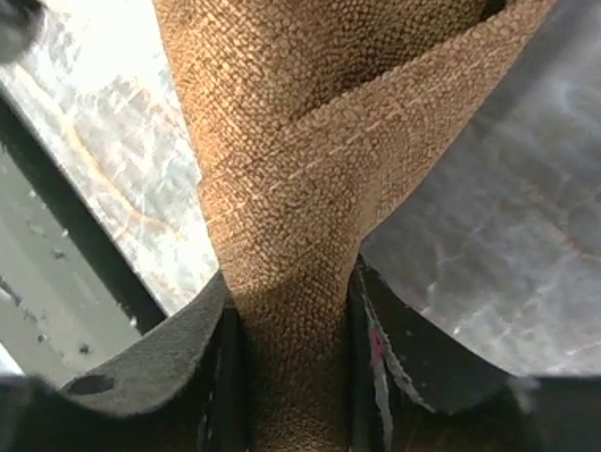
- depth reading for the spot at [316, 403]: 11.6cm
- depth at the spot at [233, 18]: 8.3cm
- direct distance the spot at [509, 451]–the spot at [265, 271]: 6.4cm
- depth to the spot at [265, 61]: 8.5cm
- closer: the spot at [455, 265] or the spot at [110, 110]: the spot at [455, 265]
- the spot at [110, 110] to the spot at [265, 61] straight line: 10.9cm
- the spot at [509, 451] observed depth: 4.1cm
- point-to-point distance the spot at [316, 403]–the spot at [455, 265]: 5.0cm
